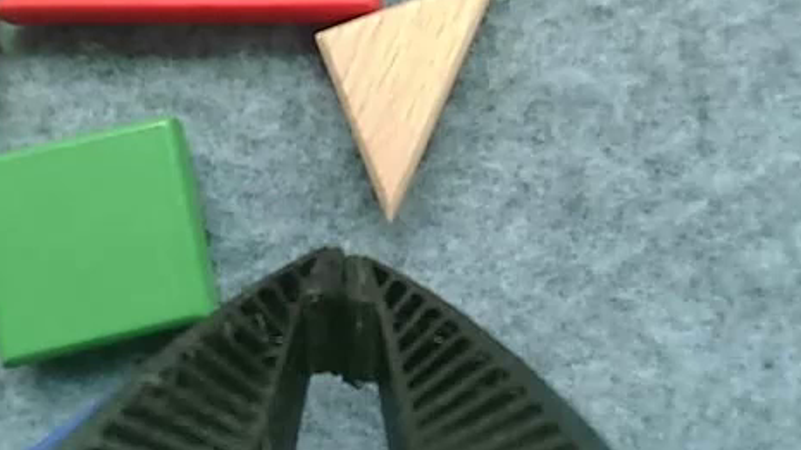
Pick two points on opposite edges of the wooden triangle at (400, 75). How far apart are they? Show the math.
Physical size ~ 2.4 cm
Edge pixels: (317, 39), (447, 96)
Apparent size = sqrt((447 - 317)**2 + (96 - 39)**2) = 142 px
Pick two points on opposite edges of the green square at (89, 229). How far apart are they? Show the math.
Physical size ~ 3.3 cm
Edge pixels: (71, 141), (113, 340)
Apparent size = sqrt((113 - 71)**2 + (340 - 141)**2) = 203 px
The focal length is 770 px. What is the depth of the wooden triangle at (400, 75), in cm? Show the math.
Distance = focal length * physical size / apparent size = 770 * 2.4 / 142 = 13.0 cm
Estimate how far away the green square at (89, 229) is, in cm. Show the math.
Distance = focal length * physical size / apparent size = 770 * 3.3 / 203 = 12.5 cm
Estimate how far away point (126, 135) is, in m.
0.131
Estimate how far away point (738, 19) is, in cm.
14.4
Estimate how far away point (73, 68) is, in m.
0.142
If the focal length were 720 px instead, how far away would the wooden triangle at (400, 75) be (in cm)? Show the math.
Distance = focal length * physical size / apparent size = 720 * 2.4 / 142 = 12.2 cm
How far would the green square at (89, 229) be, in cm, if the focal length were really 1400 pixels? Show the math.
Distance = focal length * physical size / apparent size = 1400 * 3.3 / 203 = 22.8 cm
